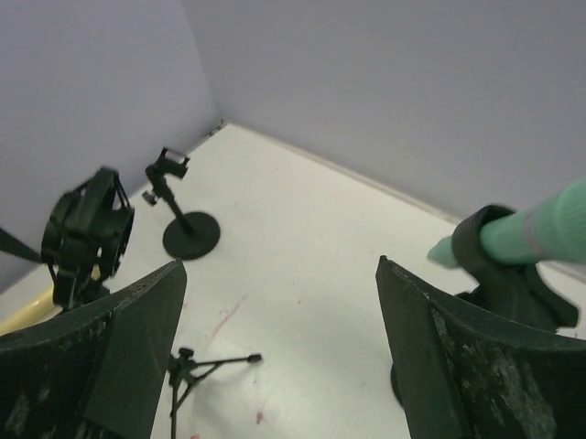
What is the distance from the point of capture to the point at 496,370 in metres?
0.063

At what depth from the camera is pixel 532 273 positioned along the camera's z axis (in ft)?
0.812

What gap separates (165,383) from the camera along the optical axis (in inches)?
21.36

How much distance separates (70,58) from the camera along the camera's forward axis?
649mm

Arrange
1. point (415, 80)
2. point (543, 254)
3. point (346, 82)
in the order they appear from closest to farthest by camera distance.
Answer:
point (543, 254), point (415, 80), point (346, 82)

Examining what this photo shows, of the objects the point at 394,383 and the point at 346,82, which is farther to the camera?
the point at 346,82

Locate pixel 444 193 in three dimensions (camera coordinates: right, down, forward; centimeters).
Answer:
(28.0, -5.3, 67.2)

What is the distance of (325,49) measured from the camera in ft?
2.050

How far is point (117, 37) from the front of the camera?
2.286ft

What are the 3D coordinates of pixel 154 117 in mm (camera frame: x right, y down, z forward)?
(-328, -242, 832)

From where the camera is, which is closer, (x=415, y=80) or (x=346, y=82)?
(x=415, y=80)

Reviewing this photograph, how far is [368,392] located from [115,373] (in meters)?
0.488

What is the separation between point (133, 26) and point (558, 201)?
0.794 metres

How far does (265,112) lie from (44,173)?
47.8 centimetres

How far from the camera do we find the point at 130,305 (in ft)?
0.328

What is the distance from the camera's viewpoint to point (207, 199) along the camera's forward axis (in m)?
0.783

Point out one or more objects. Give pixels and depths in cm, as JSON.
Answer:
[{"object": "microphone", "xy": [541, 228], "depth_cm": 20.3}, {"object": "black clip", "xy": [499, 271], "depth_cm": 25.0}]

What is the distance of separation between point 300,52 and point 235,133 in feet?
1.045
